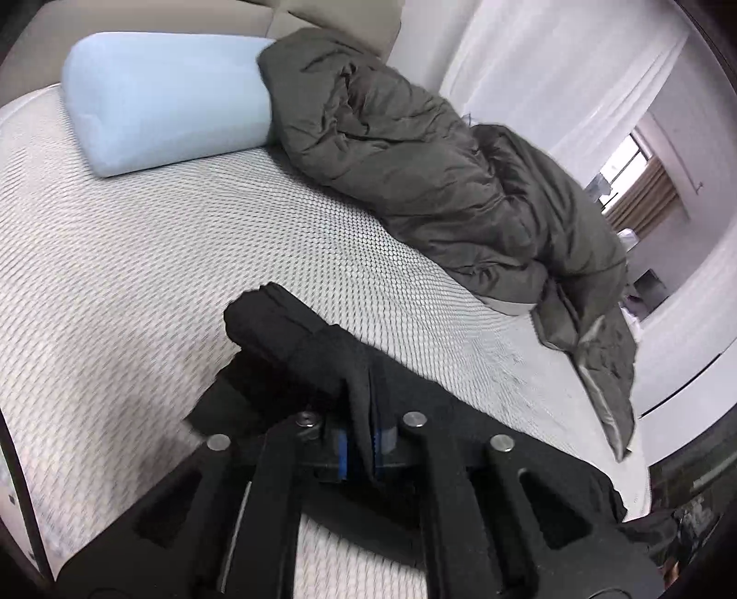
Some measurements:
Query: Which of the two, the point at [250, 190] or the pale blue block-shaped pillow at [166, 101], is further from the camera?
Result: Seen from the camera, of the point at [250, 190] and the pale blue block-shaped pillow at [166, 101] the further one is the point at [250, 190].
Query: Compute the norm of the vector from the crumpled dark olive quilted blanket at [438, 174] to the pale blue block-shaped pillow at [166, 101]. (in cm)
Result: The straight-line distance between the crumpled dark olive quilted blanket at [438, 174] and the pale blue block-shaped pillow at [166, 101] is 47.0 cm.
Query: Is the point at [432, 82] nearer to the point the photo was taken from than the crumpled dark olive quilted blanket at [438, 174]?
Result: no
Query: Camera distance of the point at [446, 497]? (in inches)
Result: From the viewpoint of this photo, the point at [446, 497] is 2.0 in away.
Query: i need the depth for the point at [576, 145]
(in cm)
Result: In camera coordinates, the point at [576, 145] has a depth of 125.6 cm.
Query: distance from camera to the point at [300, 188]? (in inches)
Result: The estimated depth of the point at [300, 188] from the camera is 18.7 in.
